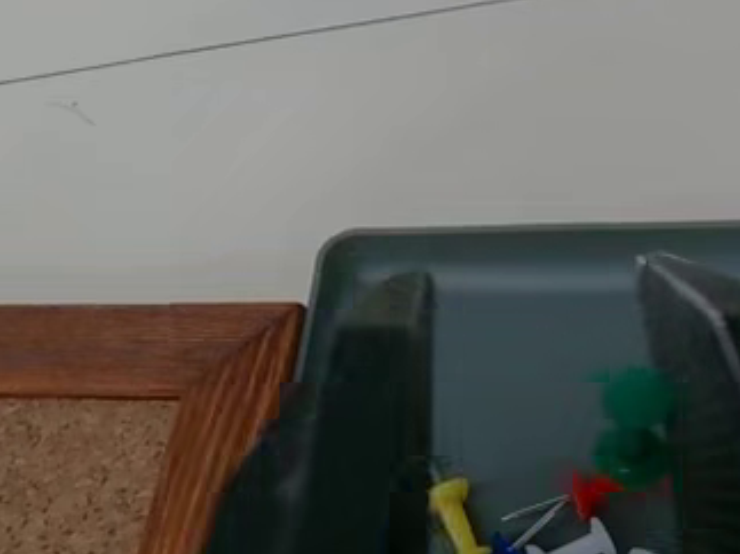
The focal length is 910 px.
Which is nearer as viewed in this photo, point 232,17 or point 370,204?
point 370,204

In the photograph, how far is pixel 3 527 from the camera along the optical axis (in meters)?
0.16

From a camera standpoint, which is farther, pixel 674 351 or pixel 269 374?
pixel 269 374

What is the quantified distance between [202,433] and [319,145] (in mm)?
79

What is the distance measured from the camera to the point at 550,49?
8.52 inches

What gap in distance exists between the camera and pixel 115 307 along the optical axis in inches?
7.05

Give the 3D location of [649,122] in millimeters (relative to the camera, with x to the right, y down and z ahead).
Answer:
(63, -35, 198)

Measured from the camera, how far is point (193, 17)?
24.8 centimetres

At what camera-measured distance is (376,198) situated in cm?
20.0

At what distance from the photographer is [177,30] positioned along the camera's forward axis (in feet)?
0.81

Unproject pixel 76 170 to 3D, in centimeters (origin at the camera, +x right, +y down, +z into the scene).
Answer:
(-7.0, -2.6, 22.2)

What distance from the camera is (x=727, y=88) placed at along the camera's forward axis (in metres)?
0.20

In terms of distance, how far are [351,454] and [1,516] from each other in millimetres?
113

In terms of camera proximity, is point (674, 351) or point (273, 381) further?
point (273, 381)

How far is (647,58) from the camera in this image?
20.8 cm

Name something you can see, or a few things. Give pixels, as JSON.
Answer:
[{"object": "tray", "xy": [569, 271]}]

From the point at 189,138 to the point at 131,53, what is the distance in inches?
1.57

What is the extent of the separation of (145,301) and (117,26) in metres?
0.10
